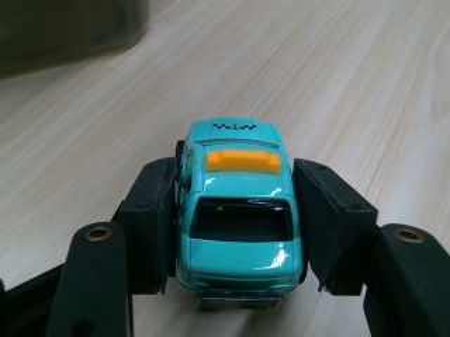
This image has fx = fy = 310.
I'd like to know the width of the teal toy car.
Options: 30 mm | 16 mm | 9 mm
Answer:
30 mm
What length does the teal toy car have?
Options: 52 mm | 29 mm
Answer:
52 mm
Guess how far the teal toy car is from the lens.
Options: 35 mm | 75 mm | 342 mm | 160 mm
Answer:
75 mm
